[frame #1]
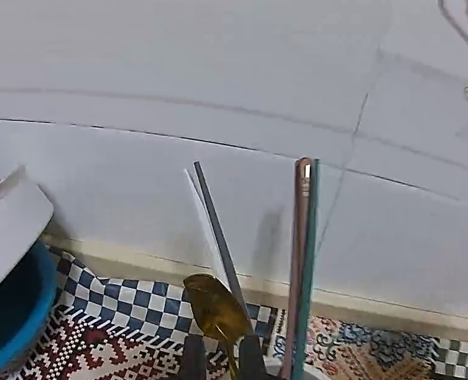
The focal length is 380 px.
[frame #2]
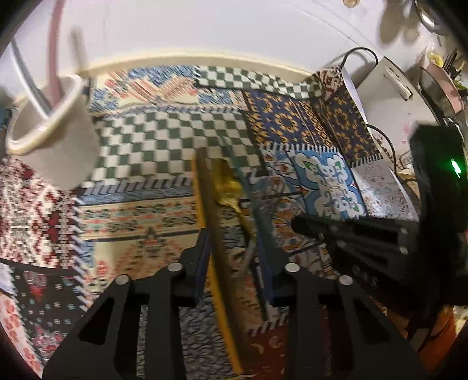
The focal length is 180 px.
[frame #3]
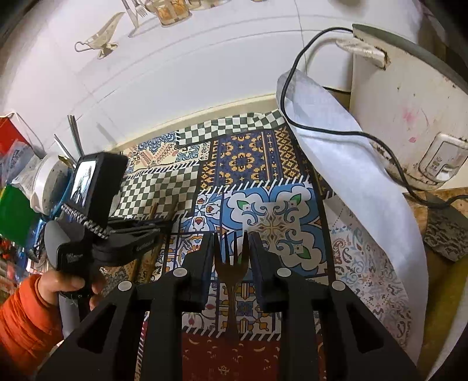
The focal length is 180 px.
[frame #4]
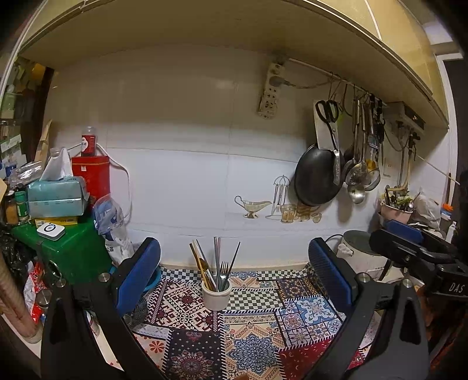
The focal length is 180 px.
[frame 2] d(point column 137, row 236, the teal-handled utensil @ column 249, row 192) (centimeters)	12.3
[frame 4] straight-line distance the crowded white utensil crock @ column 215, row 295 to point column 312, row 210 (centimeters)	47.8
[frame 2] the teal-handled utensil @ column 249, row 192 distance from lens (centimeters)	19.3
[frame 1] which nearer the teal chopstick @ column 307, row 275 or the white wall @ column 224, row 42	teal chopstick
